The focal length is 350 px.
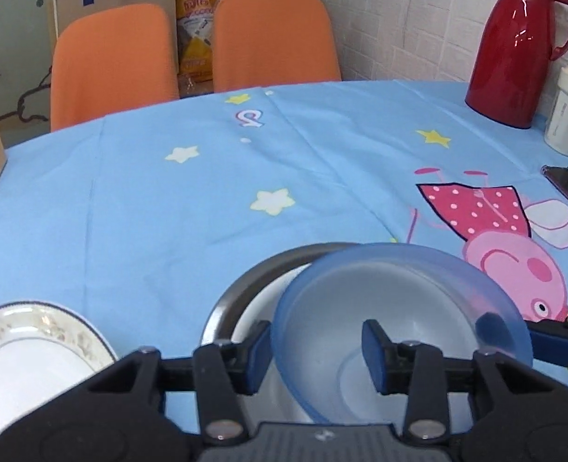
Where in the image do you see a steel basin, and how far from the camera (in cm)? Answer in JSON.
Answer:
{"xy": [233, 293], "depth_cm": 17.0}

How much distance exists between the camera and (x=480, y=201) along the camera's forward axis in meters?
0.301

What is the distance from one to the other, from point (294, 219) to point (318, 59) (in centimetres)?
79.0

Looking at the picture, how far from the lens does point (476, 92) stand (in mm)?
489

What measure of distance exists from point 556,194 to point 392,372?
37.1 cm

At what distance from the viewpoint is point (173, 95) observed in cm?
78.9

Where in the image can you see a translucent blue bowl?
(386, 303)

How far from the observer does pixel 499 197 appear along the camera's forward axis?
309 mm

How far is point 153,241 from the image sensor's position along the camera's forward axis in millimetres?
260

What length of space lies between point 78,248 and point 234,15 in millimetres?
794

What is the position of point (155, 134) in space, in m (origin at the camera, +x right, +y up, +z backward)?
(-0.160, 0.119, -0.397)

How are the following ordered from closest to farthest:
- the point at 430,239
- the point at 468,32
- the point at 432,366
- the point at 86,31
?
1. the point at 432,366
2. the point at 430,239
3. the point at 468,32
4. the point at 86,31

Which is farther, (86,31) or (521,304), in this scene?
(86,31)

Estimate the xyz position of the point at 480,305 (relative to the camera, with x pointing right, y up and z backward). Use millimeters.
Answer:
(81, -31, -125)

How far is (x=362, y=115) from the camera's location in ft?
1.433

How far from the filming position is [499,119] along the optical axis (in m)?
0.470

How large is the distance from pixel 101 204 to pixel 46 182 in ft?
0.360

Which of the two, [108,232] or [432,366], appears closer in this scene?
[432,366]

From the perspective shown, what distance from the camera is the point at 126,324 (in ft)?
0.667
